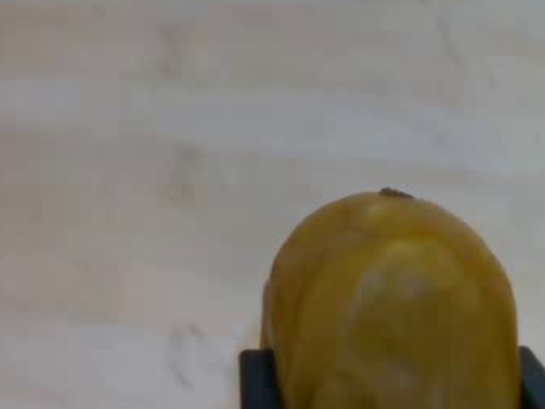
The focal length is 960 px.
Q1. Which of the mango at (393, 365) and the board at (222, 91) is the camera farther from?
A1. board

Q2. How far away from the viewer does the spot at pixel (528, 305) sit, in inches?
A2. 13.4

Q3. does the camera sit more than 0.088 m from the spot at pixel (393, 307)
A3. yes

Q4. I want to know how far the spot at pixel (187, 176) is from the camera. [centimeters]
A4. 36.8

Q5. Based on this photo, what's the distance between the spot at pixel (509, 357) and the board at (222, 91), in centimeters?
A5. 23.2

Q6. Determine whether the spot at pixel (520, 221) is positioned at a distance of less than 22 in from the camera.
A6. yes

